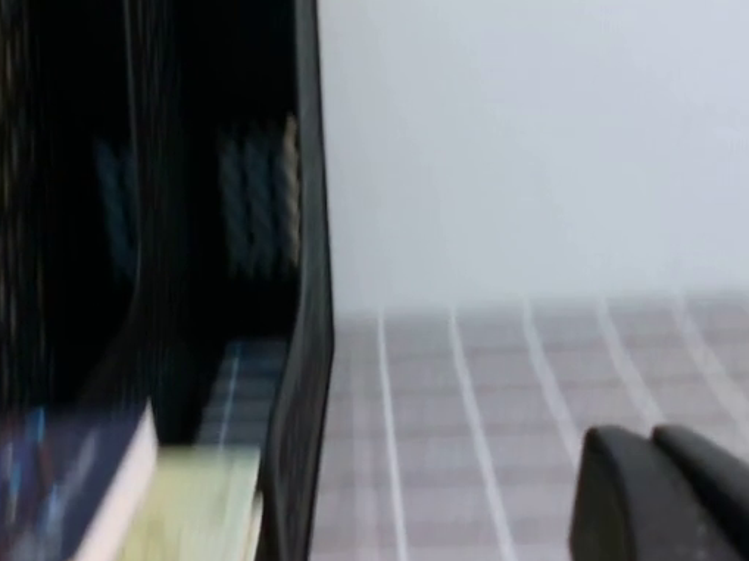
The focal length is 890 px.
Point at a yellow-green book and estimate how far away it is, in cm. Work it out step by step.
Location: (193, 527)
Edge pixels: (136, 516), (259, 516)
Apparent span = 259 - 136 = 123 px
True span ≈ 4.2 cm
Depth = focal length · true span / apparent span = 890 · 4.2 / 123 = 30.4 cm
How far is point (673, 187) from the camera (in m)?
0.60
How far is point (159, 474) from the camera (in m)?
0.32
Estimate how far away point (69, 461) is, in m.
0.30
